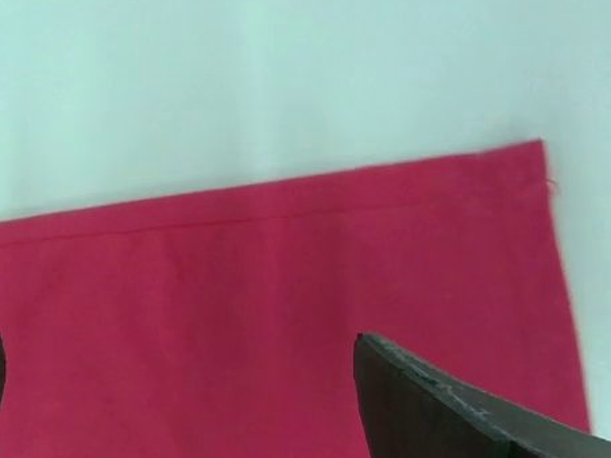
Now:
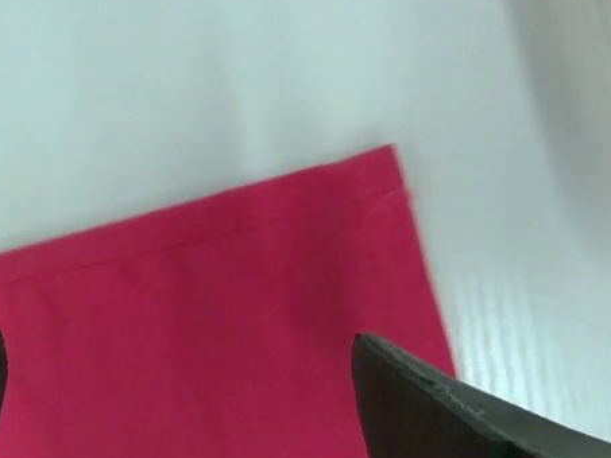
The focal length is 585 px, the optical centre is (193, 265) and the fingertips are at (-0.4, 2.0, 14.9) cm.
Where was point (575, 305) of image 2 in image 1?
out of view
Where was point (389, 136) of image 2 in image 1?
[534, 132]
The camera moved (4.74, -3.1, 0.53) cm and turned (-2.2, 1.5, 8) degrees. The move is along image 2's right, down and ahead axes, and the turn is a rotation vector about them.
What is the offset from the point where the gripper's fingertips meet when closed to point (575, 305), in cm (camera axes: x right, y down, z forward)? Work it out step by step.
Match in image 1: out of view, so can't triangulate
Estimated depth ~ 21.9 cm
Right of the camera ~ 14.5 cm
Down from the camera ~ 1.5 cm
From the fingertips = (right, down, depth) - fingertips = (14.5, 1.5, 21.9) - (-0.4, 2.0, 14.9) = (14.9, -0.5, 7.0) cm
Between the fingers? no
